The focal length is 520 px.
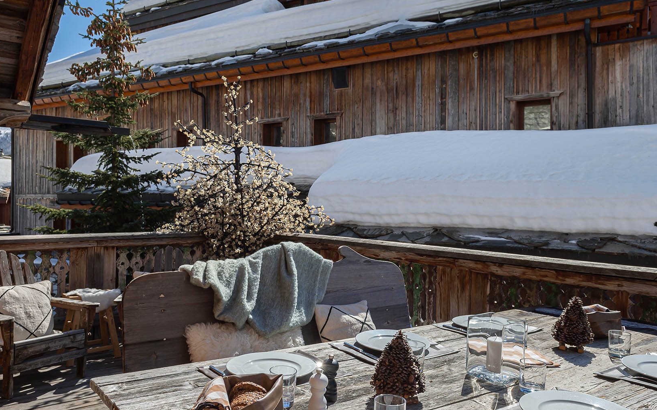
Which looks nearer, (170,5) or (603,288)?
(603,288)

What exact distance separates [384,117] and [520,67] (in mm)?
2429

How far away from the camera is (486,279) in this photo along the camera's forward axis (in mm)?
3307

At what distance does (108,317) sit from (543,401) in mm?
3951

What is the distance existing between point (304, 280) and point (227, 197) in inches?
97.4

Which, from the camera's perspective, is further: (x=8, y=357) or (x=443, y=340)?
(x=8, y=357)

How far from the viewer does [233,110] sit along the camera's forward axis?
240 inches

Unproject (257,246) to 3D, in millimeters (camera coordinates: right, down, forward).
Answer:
(-697, 407, 5093)

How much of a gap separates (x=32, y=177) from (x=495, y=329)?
15.9 m

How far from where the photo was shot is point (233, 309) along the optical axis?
2.67 m

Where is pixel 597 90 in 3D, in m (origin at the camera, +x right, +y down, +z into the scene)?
(3.88, -1.66, 7.51)

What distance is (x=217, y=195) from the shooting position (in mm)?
5345

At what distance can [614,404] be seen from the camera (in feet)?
4.91

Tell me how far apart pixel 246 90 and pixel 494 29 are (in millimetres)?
5581

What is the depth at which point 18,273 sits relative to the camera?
13.2ft

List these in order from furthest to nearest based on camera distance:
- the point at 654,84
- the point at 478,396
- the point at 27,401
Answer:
the point at 654,84 → the point at 27,401 → the point at 478,396

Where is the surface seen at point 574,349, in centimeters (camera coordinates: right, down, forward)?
(102, 60, 213)

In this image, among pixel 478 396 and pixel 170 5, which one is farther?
pixel 170 5

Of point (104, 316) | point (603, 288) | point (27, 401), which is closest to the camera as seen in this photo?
point (603, 288)

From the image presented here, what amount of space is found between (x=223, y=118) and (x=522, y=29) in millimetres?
6325

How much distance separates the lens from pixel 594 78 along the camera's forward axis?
7502 millimetres

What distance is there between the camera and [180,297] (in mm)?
2535

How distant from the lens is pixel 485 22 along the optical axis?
7.56 m
